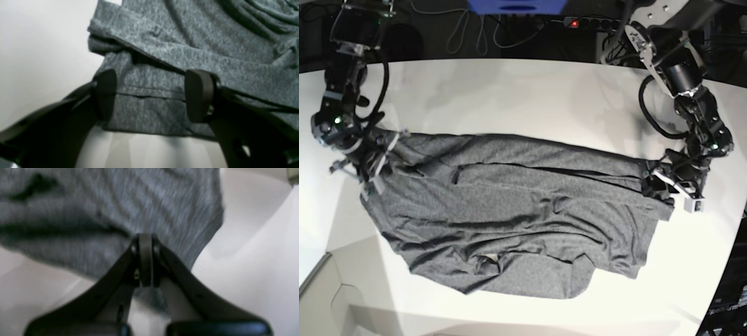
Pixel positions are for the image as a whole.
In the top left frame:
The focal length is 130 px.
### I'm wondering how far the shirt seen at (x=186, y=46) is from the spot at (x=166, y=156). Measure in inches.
It's about 5.1 inches.

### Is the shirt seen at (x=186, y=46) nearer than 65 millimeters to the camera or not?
no

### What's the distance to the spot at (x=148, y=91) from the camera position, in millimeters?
I'd estimate 138 millimeters.

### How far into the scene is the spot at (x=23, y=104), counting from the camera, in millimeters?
About 121 millimeters.

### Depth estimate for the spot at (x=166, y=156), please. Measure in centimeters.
Around 14.3 centimeters.

